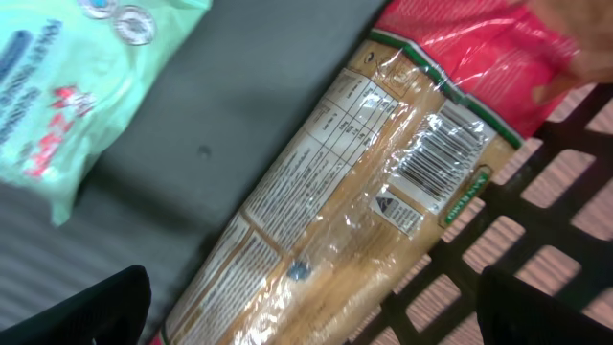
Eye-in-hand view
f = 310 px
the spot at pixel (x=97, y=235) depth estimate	16.8 centimetres.
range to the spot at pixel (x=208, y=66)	14.5 centimetres.
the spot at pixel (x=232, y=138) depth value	15.7 centimetres.
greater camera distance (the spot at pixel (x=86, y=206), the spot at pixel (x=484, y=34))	The spot at pixel (x=86, y=206).
